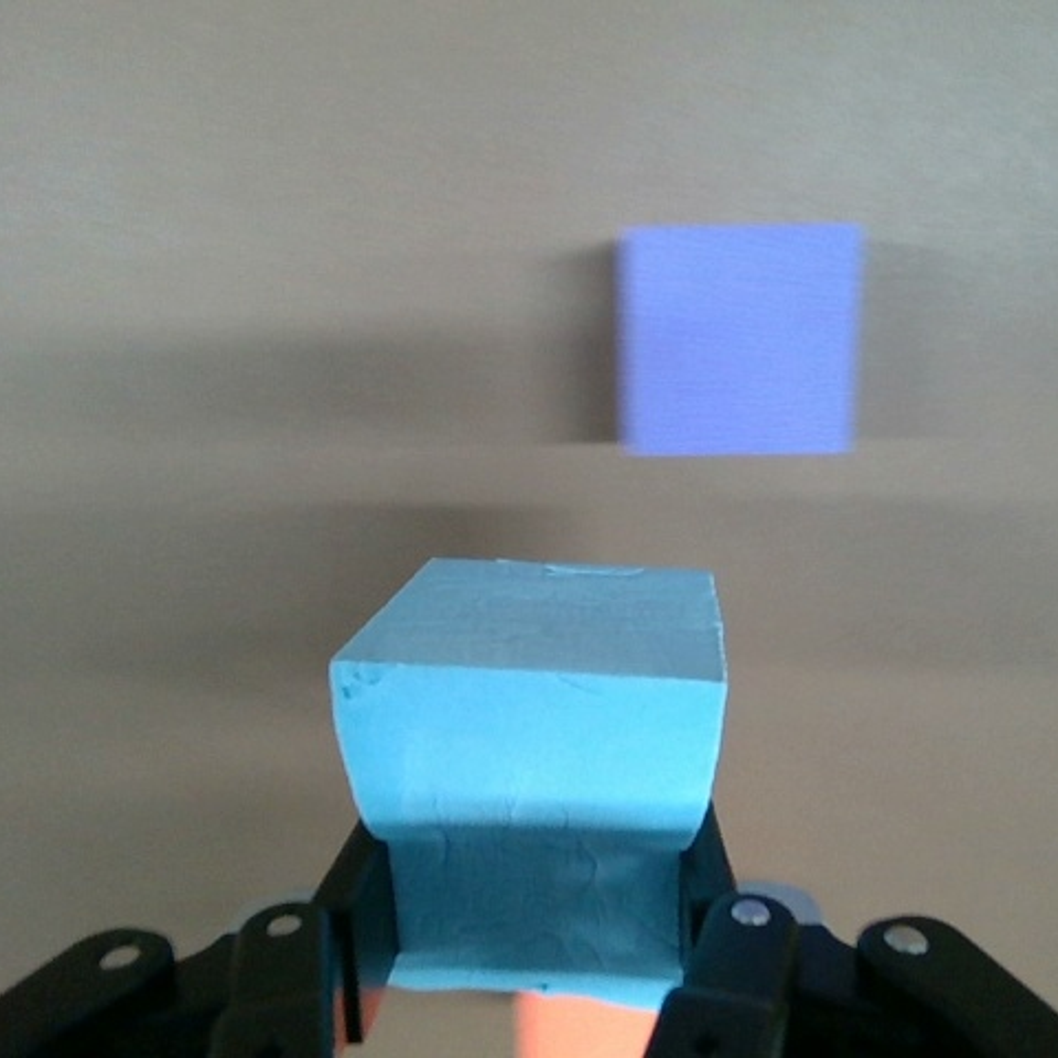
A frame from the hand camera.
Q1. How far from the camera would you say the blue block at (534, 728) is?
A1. 13.1 cm

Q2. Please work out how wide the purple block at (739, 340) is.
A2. 5.8 cm

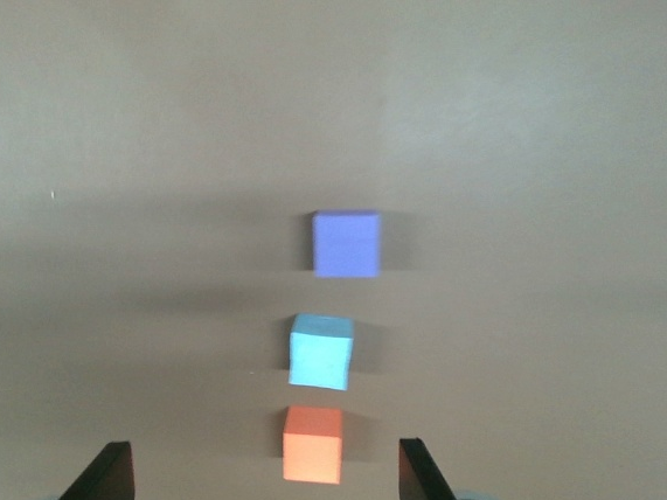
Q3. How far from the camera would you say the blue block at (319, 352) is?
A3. 47.0 cm

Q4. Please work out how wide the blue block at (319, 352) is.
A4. 6.4 cm

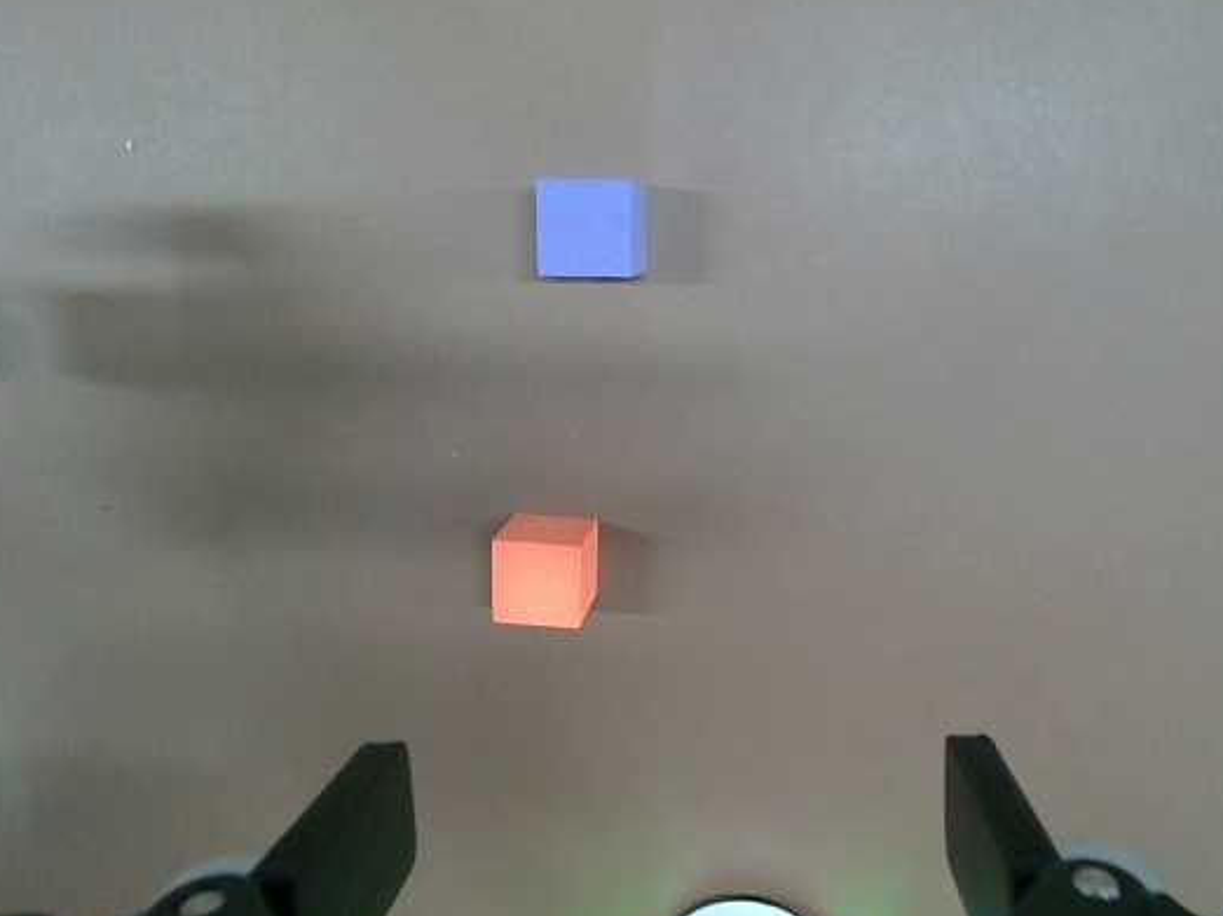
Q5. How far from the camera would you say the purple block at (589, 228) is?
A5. 56.2 cm

